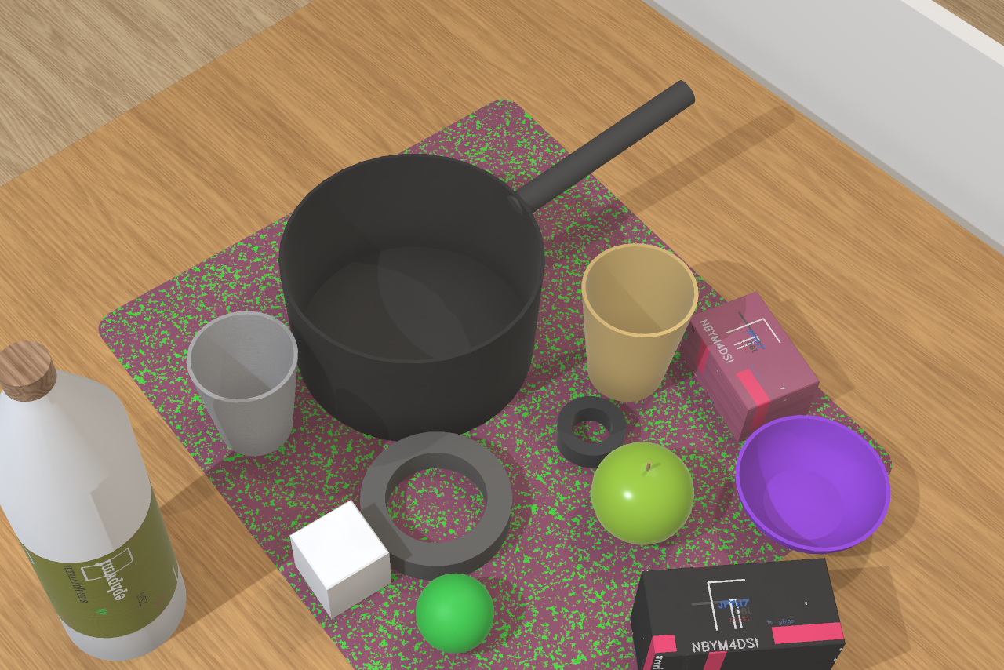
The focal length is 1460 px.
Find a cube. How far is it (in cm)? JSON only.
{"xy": [341, 558], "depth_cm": 102.4}
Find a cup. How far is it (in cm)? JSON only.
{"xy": [246, 371], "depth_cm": 113.2}
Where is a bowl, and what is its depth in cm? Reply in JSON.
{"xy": [812, 484], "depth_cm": 112.4}
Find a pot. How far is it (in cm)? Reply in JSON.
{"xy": [428, 282], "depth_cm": 122.3}
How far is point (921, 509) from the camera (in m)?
1.120
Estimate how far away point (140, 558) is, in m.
0.939
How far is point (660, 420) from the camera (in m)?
1.157
